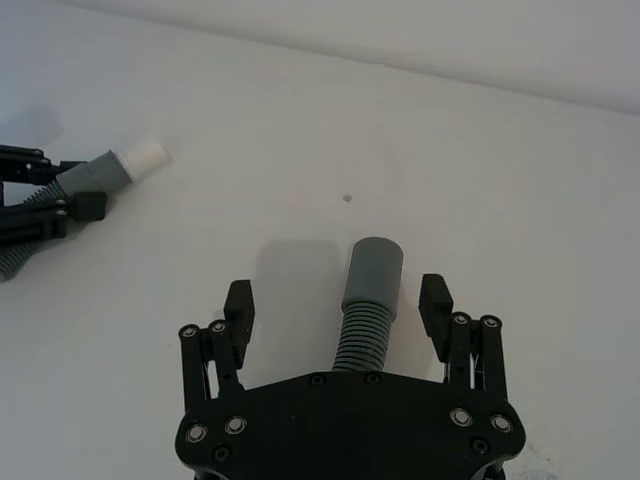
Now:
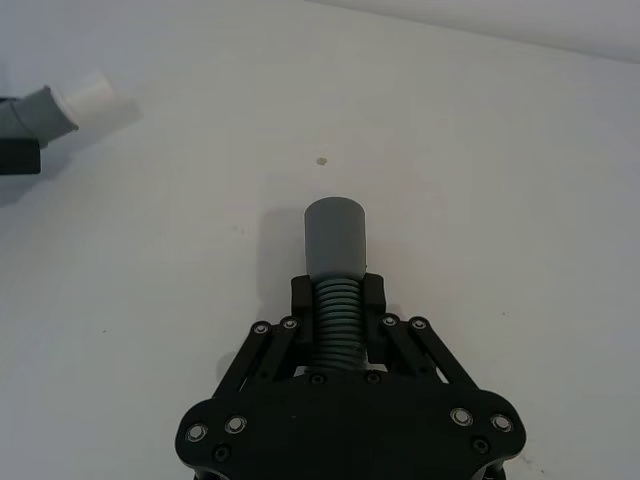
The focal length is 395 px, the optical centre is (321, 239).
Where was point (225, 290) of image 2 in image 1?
[266, 313]
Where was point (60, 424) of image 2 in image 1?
[132, 428]
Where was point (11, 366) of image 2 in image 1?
[87, 378]
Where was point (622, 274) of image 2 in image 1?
[605, 298]
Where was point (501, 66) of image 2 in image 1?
[496, 116]
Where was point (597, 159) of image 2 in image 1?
[581, 198]
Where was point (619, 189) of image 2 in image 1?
[601, 224]
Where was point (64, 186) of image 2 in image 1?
[122, 223]
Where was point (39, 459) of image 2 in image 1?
[117, 457]
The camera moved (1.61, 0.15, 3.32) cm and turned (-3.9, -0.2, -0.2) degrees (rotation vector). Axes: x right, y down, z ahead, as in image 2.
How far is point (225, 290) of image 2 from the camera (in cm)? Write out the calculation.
In image 1: (266, 313)
Lens distortion: small
With the camera's turn undone = (266, 313) rotated by (3.9, 0.2, 0.2) degrees = (268, 285)
Parallax in x = 268 − 225 = 43 px
Pixels from centre = 268 − 321 = -53 px
Depth = (focal length × move right − pixels from centre × move ahead) / parallax = (395 × 1.61 − (-53) × 3.32) / 43 = (635.95 − (-175.96)) / 43 = 811.91 / 43 = 18.9 cm
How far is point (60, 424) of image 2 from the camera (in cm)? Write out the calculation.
In image 1: (132, 428)
Lens distortion: small
With the camera's turn undone = (132, 428) rotated by (3.9, 0.2, 0.2) degrees = (139, 395)
Parallax in x = 139 − 60 = 79 px
Pixels from centre = 139 − 321 = -182 px
Depth = (focal length × move right − pixels from centre × move ahead) / parallax = (395 × 1.61 − (-182) × 3.32) / 79 = (635.95 − (-604.24)) / 79 = 1240.19 / 79 = 15.7 cm
